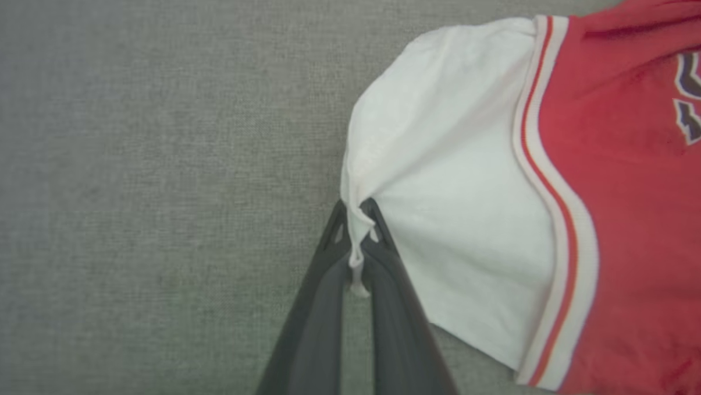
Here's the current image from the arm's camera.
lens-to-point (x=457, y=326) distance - 12 cm.
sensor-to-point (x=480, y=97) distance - 14 cm.
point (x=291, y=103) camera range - 14 cm.
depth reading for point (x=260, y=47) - 15 cm.
